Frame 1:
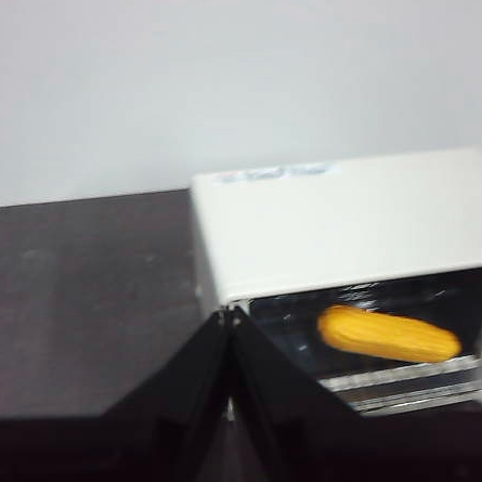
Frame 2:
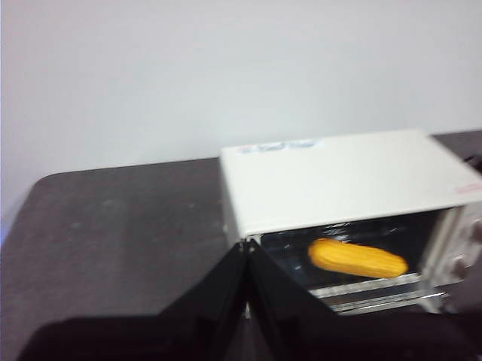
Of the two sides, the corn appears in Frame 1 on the right.
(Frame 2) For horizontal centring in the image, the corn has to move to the left.
